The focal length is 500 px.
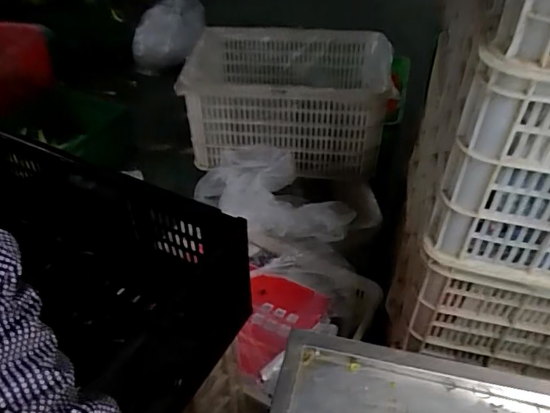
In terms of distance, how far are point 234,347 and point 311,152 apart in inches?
32.69

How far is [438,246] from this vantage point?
0.768 metres

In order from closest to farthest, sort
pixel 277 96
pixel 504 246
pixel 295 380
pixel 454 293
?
1. pixel 295 380
2. pixel 504 246
3. pixel 454 293
4. pixel 277 96

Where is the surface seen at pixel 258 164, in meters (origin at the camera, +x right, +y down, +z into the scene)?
(-0.050, -0.131, 1.543)

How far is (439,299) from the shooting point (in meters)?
0.841

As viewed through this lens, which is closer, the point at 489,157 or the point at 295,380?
the point at 295,380

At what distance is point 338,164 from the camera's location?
1641mm

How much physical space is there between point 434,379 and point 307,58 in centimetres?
155.2

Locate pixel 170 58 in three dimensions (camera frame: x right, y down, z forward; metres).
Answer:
(-0.559, -0.790, 2.651)

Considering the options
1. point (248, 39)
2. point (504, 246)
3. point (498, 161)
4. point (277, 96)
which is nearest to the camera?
point (498, 161)

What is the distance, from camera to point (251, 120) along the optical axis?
1540 millimetres

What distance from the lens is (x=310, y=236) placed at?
54.66 inches

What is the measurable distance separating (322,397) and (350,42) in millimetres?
1515

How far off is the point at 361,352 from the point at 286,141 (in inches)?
44.74

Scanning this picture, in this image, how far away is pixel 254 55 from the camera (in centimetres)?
184.4

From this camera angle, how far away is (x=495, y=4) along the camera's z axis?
0.632 meters

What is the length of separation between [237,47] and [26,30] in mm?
1338

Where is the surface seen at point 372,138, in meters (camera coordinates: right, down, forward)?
(0.315, -0.218, 1.600)

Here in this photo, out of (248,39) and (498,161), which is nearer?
(498,161)

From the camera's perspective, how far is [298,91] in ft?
4.843

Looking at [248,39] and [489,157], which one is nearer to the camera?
[489,157]

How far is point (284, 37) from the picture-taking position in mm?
1764

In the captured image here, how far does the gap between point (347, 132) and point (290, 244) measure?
0.410 m
